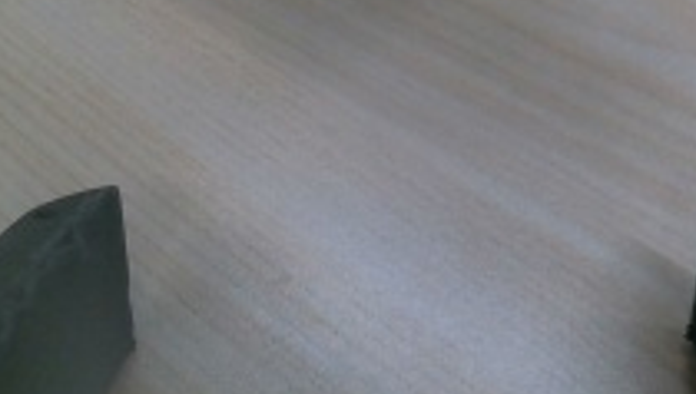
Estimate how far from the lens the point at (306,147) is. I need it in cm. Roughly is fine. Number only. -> 12
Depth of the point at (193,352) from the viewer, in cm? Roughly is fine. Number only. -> 10
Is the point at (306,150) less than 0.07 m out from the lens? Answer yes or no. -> no
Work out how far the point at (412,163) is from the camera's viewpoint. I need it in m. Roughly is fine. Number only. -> 0.12
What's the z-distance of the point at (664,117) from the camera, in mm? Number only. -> 121
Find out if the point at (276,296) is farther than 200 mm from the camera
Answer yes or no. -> no
